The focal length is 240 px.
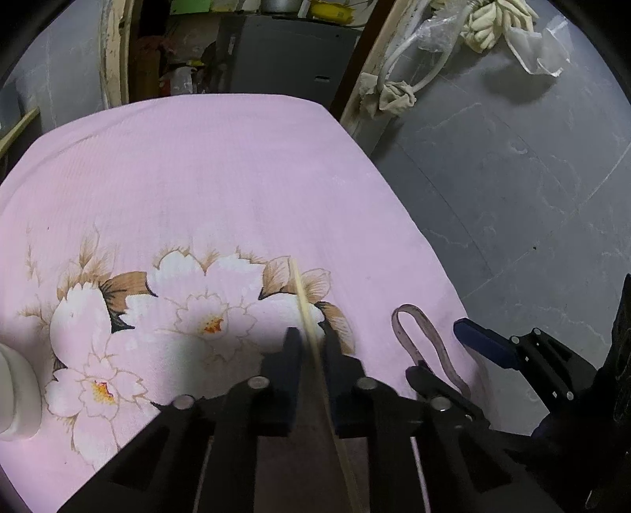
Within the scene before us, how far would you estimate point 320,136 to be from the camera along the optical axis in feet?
0.785

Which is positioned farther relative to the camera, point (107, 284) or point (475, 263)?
point (475, 263)

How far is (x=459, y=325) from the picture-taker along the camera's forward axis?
0.150 m

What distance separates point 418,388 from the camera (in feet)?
0.389

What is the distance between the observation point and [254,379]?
0.081m

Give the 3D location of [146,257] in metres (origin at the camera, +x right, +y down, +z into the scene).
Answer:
(-0.095, -0.010, 0.115)

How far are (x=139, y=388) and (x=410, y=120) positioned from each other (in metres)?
0.846

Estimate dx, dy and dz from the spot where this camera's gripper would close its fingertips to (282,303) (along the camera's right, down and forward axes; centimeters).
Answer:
(-1.6, -1.9, 0.1)

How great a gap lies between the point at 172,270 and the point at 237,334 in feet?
0.168

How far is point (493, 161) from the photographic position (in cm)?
42.1

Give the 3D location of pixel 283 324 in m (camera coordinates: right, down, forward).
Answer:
(-0.015, 0.026, 0.126)

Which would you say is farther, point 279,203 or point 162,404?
point 279,203

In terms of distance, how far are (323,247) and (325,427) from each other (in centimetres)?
10.9

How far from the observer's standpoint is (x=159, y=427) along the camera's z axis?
52 mm

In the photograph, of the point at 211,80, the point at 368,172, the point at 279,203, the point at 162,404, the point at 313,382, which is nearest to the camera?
the point at 162,404

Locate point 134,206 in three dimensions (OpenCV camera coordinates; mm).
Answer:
(-120, -47, 127)

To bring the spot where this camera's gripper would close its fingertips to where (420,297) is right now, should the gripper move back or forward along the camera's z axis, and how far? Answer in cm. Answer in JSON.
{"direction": "forward", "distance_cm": 3.5}

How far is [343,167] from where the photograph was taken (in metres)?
0.220

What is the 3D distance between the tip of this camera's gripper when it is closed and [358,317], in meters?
0.032

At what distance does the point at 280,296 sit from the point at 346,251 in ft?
0.194

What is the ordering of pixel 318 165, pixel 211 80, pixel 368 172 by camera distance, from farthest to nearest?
pixel 211 80, pixel 368 172, pixel 318 165

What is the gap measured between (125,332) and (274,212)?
4.76 inches

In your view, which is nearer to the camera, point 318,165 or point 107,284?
point 107,284

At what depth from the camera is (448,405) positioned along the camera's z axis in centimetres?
6.5

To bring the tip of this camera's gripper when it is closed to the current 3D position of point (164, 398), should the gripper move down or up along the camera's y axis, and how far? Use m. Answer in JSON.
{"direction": "down", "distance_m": 0.022}

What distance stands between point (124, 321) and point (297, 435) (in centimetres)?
10.2

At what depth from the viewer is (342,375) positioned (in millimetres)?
85
